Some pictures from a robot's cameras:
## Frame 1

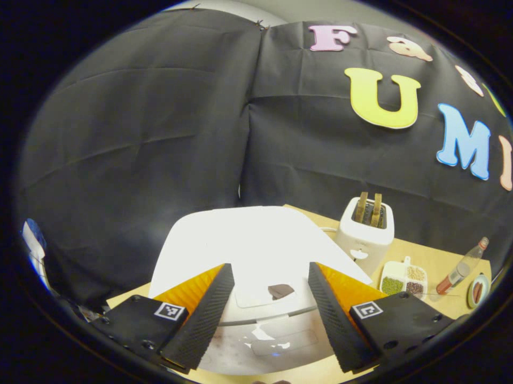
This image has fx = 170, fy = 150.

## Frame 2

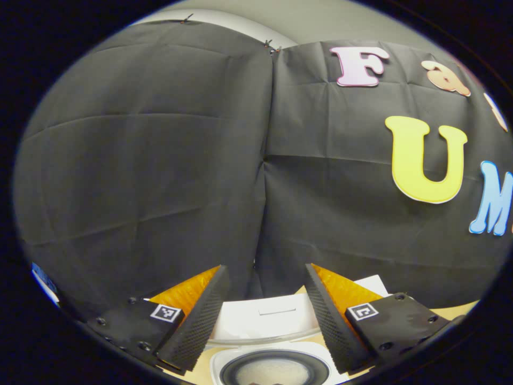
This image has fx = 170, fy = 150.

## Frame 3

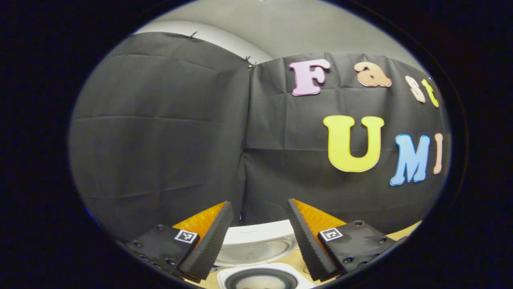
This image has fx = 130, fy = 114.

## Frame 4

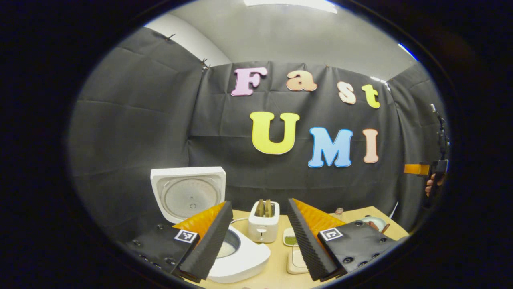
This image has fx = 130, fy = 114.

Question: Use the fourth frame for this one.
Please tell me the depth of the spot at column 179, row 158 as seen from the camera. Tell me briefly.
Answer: Approximately 874 mm.

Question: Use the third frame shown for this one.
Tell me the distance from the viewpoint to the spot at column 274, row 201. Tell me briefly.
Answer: Looks like 751 mm.

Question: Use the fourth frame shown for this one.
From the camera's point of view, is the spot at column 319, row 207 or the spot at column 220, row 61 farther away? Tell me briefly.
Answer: Looks like the spot at column 220, row 61.

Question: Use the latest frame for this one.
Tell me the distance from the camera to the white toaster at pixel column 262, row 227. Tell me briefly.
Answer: Estimated at 447 mm.

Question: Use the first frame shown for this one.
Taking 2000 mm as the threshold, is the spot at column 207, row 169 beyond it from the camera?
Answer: No

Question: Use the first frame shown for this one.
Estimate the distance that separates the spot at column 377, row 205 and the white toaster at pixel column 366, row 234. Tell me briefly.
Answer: About 103 mm apart.

